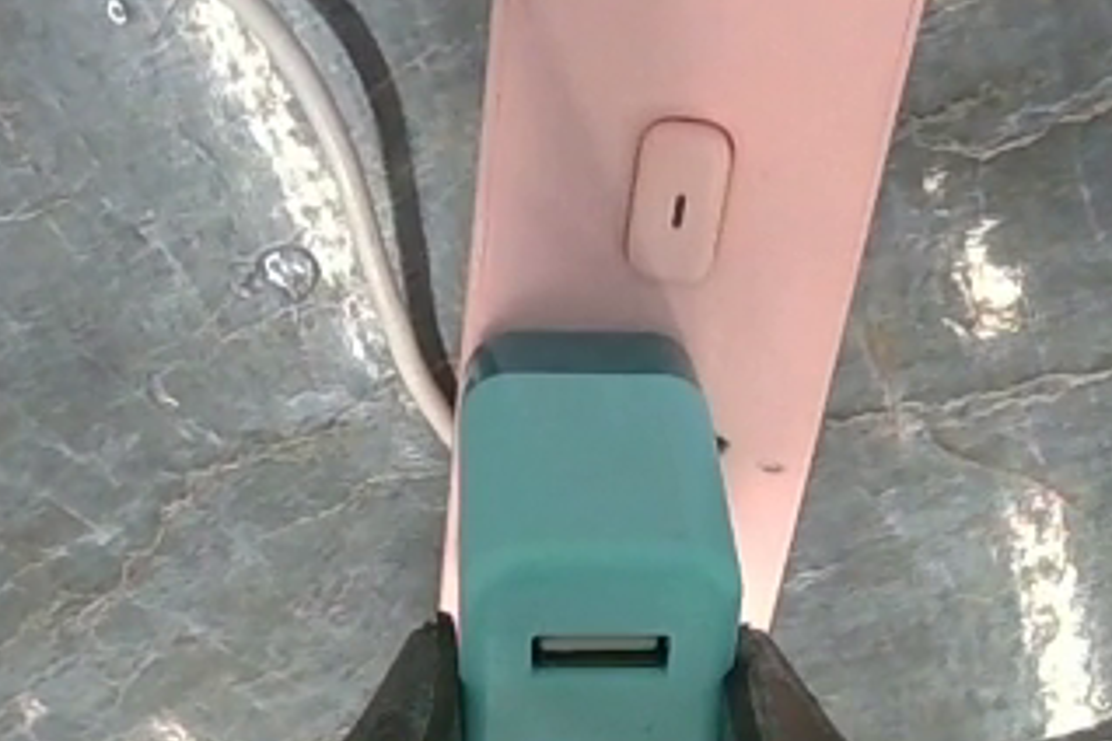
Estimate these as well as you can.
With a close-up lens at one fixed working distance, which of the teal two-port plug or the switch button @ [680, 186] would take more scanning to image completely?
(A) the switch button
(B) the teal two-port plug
B
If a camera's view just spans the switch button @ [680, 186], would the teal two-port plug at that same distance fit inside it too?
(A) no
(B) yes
A
